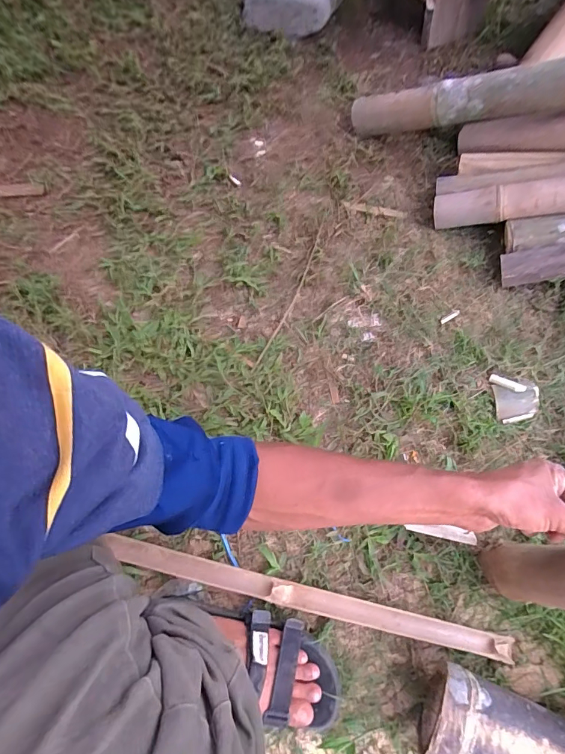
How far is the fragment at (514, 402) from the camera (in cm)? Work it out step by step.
Edges: (492, 399), (539, 399)
Actual size ≈ 7.5 cm
Size in the image = 539 − 492 = 47 px
Focal length ≈ 420 px
Depth = focal length × actual size ÷ size in the image = 420 × 7.5 ÷ 47 = 67.0 cm
